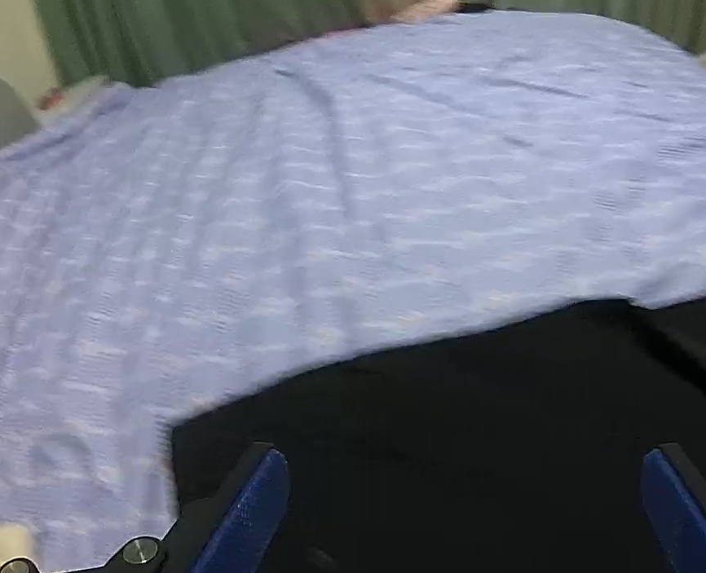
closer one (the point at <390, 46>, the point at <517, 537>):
The point at <517, 537>
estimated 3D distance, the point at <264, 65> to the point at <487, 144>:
65 centimeters
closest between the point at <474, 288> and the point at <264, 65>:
The point at <474, 288>
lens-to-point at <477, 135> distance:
69 centimeters
